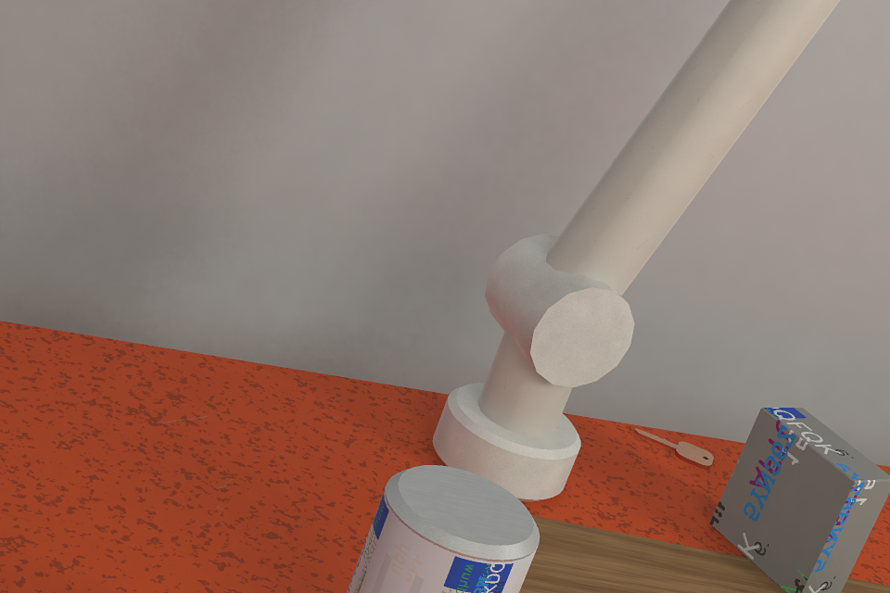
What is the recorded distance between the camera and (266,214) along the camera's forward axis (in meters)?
1.185

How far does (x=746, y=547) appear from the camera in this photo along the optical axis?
1.035 meters

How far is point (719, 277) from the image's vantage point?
4.315 ft

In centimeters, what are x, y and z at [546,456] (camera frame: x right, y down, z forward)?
(5.7, 9.0, 99.6)

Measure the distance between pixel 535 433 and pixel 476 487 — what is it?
278mm

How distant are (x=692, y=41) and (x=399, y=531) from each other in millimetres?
617

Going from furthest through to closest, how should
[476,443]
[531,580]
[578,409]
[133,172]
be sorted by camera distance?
[578,409]
[133,172]
[476,443]
[531,580]

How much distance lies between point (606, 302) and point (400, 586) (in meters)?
0.311

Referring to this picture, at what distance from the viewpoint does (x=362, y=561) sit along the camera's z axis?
2.358 ft

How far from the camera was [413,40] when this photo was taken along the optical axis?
1158mm

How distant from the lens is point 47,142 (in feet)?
3.669

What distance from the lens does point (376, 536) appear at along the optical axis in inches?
27.89

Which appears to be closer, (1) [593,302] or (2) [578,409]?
(1) [593,302]

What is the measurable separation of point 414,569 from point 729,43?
1.266ft

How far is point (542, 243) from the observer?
1005 millimetres

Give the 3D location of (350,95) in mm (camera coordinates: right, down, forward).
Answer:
(-62, -132, 1164)

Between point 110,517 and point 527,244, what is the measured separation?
0.960 ft

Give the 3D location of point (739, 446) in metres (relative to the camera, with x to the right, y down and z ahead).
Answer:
(0.197, 0.100, 1.187)

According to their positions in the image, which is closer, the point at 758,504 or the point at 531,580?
the point at 531,580

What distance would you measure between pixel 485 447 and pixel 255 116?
0.968 ft

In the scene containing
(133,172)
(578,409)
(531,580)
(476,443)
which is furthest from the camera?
(578,409)

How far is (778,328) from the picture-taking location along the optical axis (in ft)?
4.437
